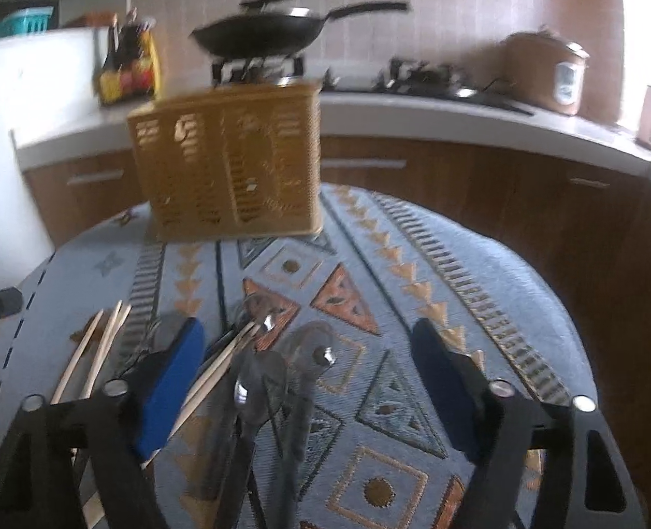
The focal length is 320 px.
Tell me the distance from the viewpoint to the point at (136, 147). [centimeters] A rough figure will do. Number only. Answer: 25
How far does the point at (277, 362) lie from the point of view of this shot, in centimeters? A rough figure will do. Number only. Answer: 21
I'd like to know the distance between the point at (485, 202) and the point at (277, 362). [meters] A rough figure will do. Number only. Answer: 0.48
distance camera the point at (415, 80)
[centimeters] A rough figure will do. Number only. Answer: 63
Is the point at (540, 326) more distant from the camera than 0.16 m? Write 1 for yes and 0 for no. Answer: 1
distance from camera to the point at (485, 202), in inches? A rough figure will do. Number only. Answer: 21
